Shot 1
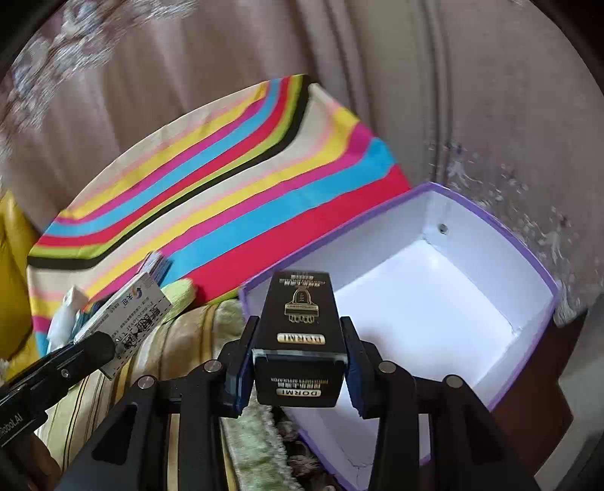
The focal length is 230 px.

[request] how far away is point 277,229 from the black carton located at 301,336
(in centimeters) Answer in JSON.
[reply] {"estimate_cm": 22.3}
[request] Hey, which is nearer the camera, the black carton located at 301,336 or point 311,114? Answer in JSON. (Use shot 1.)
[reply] {"estimate": "black carton located at 301,336"}
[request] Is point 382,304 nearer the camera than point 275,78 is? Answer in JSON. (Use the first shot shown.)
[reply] {"estimate": true}
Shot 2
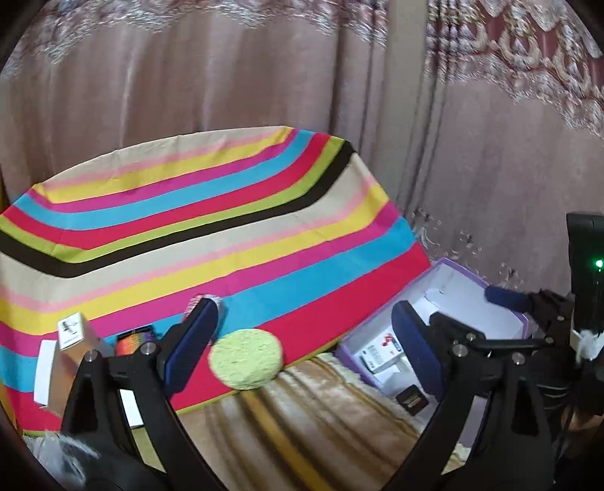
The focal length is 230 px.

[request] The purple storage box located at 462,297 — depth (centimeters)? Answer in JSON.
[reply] {"estimate_cm": 38.4}
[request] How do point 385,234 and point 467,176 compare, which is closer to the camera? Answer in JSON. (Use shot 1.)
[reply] {"estimate": "point 385,234"}
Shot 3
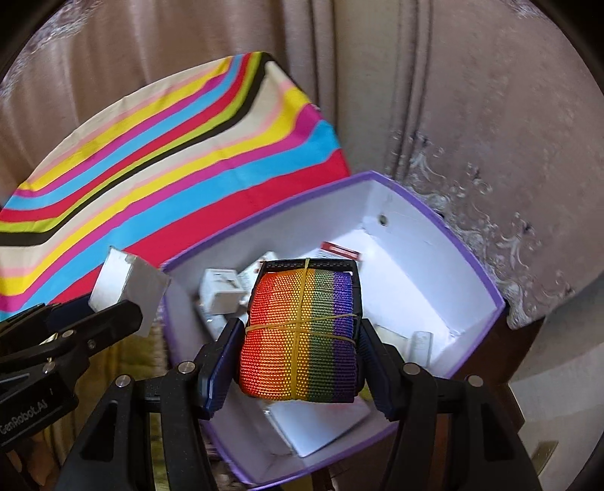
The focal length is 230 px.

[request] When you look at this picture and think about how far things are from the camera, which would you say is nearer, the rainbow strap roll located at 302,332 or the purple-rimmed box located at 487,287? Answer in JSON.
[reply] {"estimate": "rainbow strap roll"}
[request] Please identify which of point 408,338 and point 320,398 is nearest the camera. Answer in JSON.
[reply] {"estimate": "point 320,398"}
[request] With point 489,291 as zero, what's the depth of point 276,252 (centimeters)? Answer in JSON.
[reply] {"estimate_cm": 12.5}
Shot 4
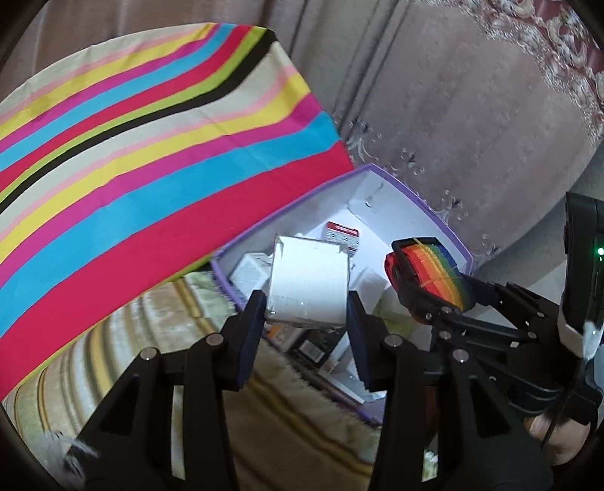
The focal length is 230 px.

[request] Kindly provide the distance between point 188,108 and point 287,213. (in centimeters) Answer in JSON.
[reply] {"estimate_cm": 30.2}
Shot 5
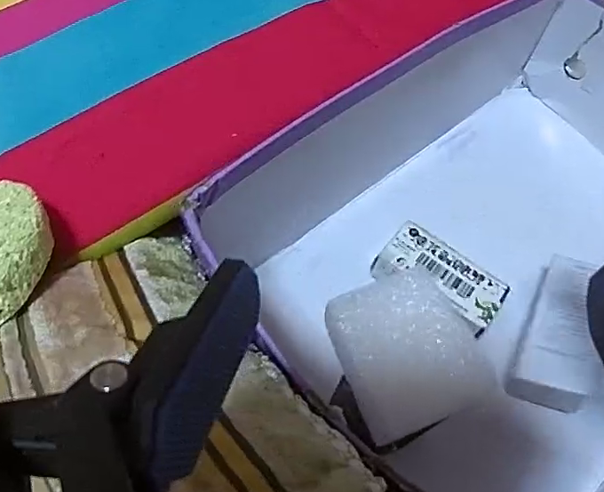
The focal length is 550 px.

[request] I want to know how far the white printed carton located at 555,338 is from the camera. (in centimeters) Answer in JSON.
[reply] {"estimate_cm": 27.1}
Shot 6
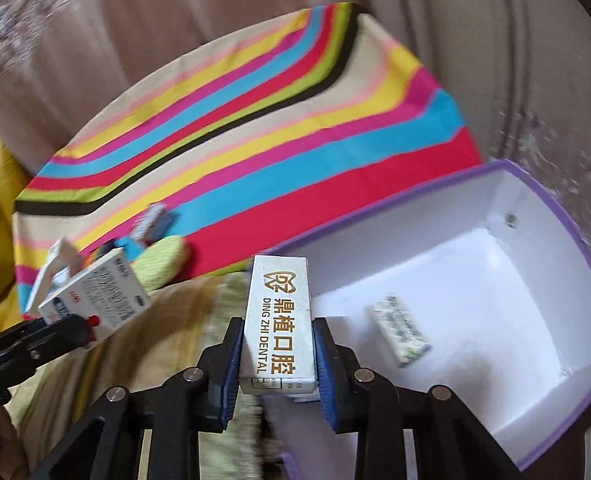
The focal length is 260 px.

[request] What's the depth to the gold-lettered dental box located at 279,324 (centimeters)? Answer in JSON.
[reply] {"estimate_cm": 10.7}
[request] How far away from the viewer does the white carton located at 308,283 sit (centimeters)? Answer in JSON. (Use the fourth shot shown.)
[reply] {"estimate_cm": 11.2}
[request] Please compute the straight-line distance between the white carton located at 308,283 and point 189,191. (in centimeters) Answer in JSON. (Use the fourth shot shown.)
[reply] {"estimate_cm": 20.0}
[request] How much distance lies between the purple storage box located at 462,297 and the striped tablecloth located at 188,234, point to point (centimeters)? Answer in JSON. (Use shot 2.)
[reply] {"estimate_cm": 56.2}
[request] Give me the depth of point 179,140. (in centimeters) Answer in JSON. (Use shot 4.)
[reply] {"estimate_cm": 28.9}
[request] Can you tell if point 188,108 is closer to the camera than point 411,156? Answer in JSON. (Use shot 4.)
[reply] {"estimate": true}
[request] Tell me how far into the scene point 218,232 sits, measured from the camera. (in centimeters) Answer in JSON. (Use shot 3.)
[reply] {"estimate_cm": 23.9}
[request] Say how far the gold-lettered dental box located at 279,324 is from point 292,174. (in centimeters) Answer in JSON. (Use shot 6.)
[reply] {"estimate_cm": 21.4}
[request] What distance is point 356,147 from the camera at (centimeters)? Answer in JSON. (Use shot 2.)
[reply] {"estimate_cm": 70.3}
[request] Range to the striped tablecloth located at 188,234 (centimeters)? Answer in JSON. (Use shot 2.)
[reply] {"estimate_cm": 41.5}
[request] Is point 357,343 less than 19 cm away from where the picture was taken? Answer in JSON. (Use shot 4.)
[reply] {"estimate": true}
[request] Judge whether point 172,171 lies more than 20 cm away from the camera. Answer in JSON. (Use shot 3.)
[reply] {"estimate": true}
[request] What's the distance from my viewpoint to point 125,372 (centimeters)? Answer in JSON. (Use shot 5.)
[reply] {"estimate_cm": 8.8}
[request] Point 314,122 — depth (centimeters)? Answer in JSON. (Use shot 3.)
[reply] {"estimate_cm": 32.4}
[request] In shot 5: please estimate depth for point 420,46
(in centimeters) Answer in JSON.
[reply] {"estimate_cm": 25.4}
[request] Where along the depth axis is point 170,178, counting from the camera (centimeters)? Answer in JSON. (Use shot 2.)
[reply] {"estimate_cm": 52.6}
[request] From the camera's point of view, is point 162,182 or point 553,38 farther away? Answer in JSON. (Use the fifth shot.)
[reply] {"estimate": "point 553,38"}
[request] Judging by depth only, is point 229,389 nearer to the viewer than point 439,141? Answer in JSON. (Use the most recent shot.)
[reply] {"estimate": true}
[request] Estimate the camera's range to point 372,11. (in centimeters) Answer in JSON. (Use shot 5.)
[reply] {"estimate_cm": 27.9}
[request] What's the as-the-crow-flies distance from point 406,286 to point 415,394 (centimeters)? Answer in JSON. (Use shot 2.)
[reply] {"estimate_cm": 17.2}
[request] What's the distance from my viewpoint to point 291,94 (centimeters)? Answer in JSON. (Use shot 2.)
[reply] {"estimate_cm": 61.1}
